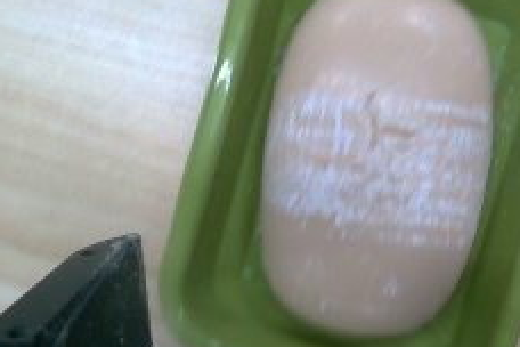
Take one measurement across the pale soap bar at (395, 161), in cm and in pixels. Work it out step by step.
Actual size ≈ 5.3 cm
Opposite edges: (268, 139), (486, 177)
Apparent size = √((486 - 268)² + (177 - 139)²) = 221 px
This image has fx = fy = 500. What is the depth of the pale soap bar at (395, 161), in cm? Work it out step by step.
Distance = focal length × actual size / apparent size = 500 × 5.3 / 221 = 12.0 cm
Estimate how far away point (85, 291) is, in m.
0.075
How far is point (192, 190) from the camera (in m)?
0.117
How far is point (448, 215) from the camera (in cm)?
11.8
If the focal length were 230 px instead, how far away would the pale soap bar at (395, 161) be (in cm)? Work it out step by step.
Distance = focal length × actual size / apparent size = 230 × 5.3 / 221 = 5.5 cm
